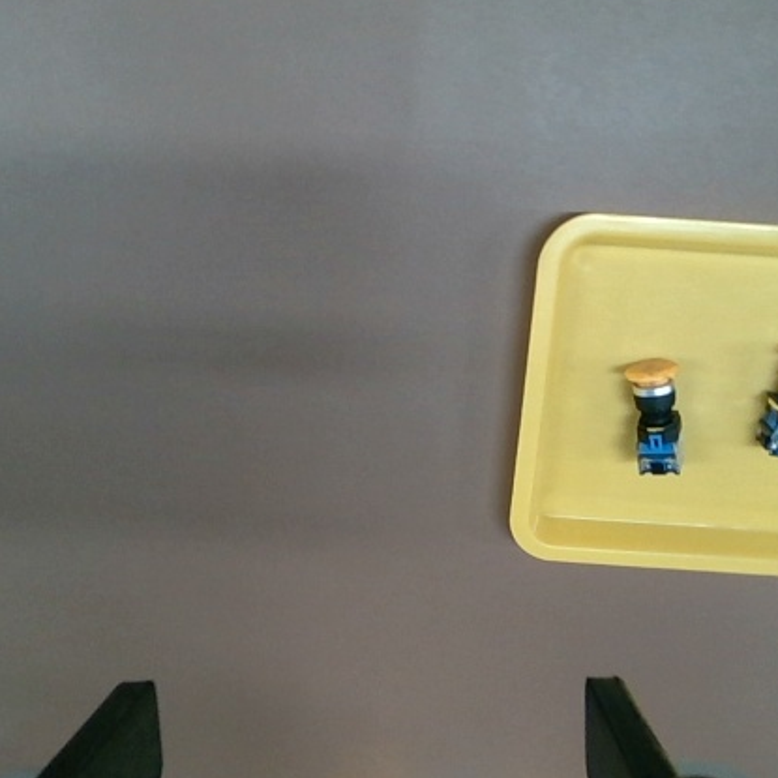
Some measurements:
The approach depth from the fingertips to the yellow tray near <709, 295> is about 36 cm.
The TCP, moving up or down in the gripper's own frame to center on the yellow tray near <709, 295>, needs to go 11 cm up.
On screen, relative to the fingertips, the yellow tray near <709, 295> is higher.
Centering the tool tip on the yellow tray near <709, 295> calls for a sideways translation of 22 cm to the right.
